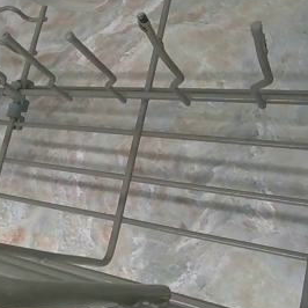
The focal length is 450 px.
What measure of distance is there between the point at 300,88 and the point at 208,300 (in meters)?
0.138

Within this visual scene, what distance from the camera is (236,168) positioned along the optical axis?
286 mm

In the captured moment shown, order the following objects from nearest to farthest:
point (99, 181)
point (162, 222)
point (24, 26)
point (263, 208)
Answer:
point (263, 208)
point (162, 222)
point (99, 181)
point (24, 26)

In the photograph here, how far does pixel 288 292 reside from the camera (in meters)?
0.254

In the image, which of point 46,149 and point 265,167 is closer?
point 265,167

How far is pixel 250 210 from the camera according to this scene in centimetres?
27.6

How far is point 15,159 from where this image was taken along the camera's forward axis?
349 millimetres

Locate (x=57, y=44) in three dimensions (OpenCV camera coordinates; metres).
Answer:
(-0.083, -0.094, 0.383)

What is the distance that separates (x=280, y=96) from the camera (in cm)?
28.4

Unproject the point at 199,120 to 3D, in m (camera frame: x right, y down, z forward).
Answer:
(0.029, -0.023, 0.306)

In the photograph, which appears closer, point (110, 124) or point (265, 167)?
point (265, 167)

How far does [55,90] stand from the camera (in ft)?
1.050

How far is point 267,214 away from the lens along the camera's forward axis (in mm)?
271

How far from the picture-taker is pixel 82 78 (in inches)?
14.16

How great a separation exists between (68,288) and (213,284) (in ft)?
0.620

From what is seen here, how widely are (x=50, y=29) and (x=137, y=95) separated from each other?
5.81 inches

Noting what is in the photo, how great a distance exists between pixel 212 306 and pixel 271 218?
6.0cm

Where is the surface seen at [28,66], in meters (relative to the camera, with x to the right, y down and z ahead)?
(-0.101, -0.070, 0.355)

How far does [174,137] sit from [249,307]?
0.351ft

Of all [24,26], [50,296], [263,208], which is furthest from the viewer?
[24,26]

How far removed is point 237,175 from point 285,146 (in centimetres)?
3.2

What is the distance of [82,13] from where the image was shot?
38.1cm

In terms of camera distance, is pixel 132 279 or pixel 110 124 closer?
pixel 132 279
